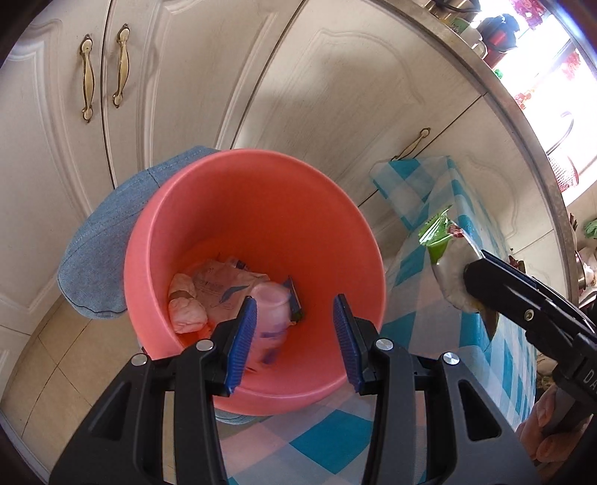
Input: Of the two, the green pea cookie packet near column 448, row 257 and the crumpled tissue near column 187, row 308, which is closest to the camera?
Output: The green pea cookie packet.
Input: Could you estimate how far the denim-covered seat near column 101, row 254 is from the camera? Use m.
Output: 0.14 m.
Input: Which is the more distant of the point at column 137, row 297 and the pale pink cup near column 271, row 312?
Output: The pale pink cup near column 271, row 312.
Input: please estimate depth for the coral pink bucket near column 261, row 209
Use m.
Output: 0.27 m.
Input: what depth is the white wrapper near column 224, row 287 at
Use m.
Output: 0.30 m.
